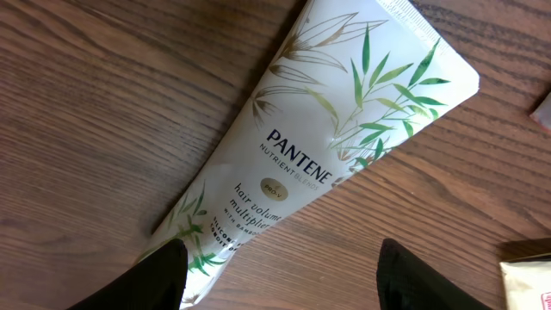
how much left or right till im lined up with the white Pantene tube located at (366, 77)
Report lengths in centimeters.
Something like 3.5cm to the right.

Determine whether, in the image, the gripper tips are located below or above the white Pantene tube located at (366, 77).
The gripper tips appear below the white Pantene tube located at (366, 77) in the image.

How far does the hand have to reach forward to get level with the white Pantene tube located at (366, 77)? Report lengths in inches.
Looks like 1.5in.

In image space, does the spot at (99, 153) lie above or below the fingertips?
The spot at (99, 153) appears above the fingertips in the picture.

